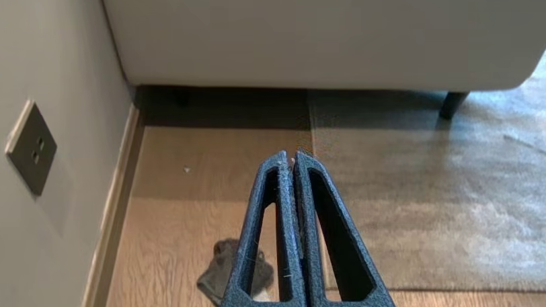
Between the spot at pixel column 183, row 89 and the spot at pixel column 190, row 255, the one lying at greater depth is the spot at pixel column 183, row 89.
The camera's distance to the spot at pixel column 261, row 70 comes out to 35.8 inches.
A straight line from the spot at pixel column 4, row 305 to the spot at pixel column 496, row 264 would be 32.8 inches long.
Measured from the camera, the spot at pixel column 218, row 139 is 40.7 inches away.
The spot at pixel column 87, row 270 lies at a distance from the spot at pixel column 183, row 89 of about 21.4 inches.
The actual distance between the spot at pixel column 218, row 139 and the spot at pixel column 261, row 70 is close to 8.3 inches.
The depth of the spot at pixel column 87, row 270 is 27.9 inches.
